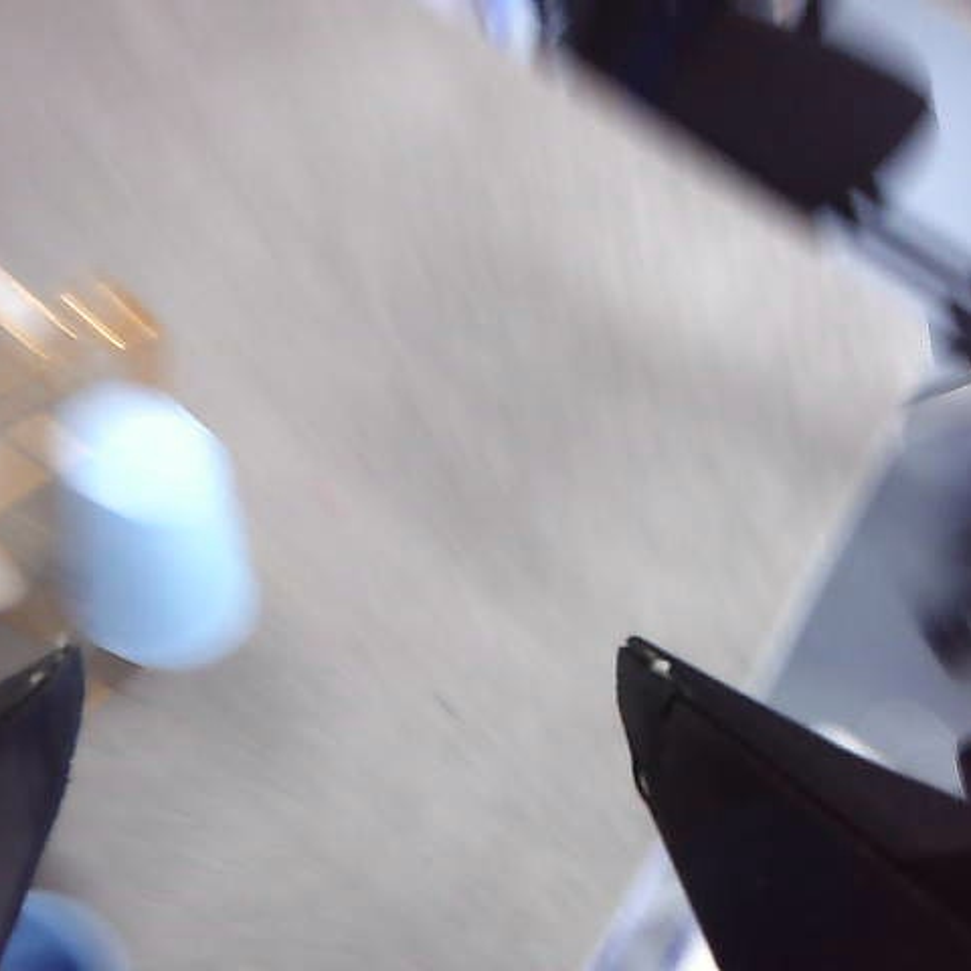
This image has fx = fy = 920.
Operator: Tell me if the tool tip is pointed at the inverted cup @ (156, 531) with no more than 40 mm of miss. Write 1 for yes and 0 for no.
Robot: 0
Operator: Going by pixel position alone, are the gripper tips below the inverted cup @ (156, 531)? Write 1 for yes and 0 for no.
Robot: 1
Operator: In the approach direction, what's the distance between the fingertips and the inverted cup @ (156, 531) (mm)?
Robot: roughly 221 mm
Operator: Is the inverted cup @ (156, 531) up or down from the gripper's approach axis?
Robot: down
